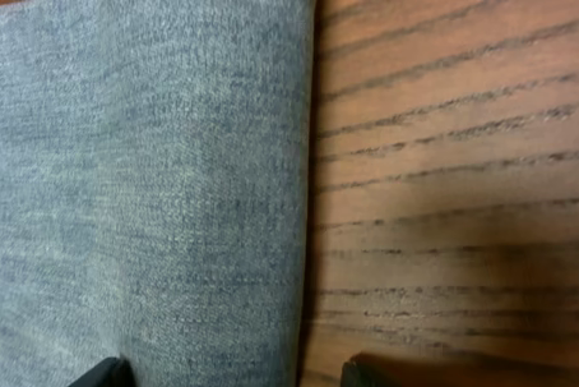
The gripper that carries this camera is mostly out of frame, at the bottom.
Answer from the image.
measured fingertip distance to the denim ... 0.088 metres
